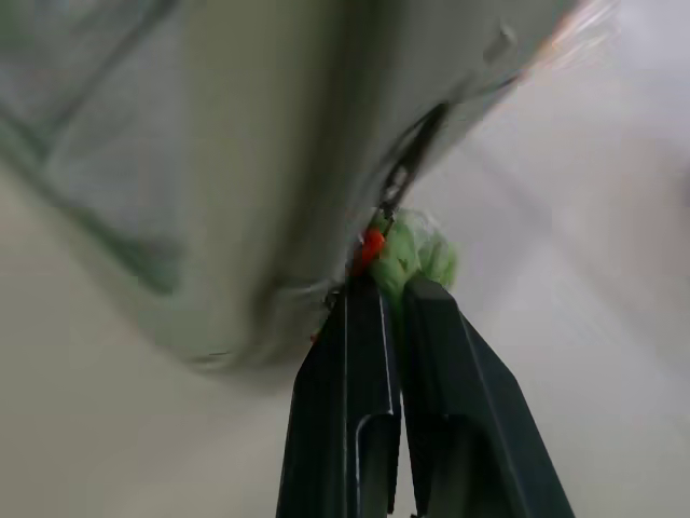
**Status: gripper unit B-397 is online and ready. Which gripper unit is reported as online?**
The unit reported as online is B-397.

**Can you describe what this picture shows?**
Your two black gripper fingers reach towards a small green item with a bit of red beside it, next to a large grey-green object on a pale surface.

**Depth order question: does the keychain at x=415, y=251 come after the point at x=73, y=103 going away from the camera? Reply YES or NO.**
NO

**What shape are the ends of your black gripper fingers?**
Tapered, narrowing towards the tips

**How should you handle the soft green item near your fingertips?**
Grip it gently and avoid tugging

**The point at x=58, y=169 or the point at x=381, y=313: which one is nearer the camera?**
point at x=381, y=313

